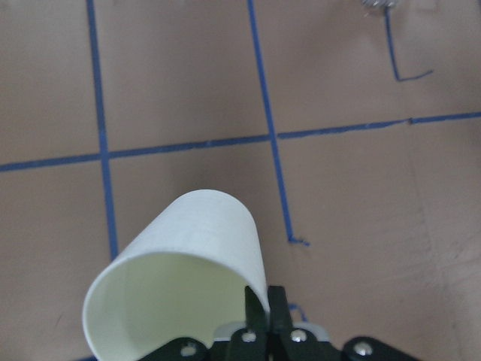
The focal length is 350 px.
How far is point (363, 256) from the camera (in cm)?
52.7
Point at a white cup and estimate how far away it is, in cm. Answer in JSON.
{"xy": [174, 285], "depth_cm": 19.9}
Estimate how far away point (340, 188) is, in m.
0.54
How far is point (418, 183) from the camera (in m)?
0.58
